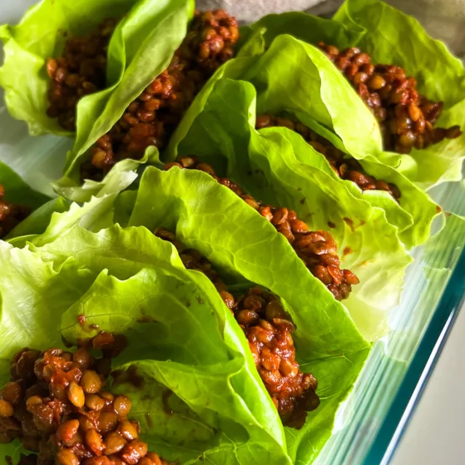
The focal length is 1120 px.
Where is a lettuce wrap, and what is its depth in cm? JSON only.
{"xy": [264, 269], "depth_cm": 40.6}
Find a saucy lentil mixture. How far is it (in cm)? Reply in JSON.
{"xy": [99, 447], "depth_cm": 36.3}
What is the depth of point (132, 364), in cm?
38.9
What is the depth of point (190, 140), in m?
0.476
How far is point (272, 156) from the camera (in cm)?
44.3
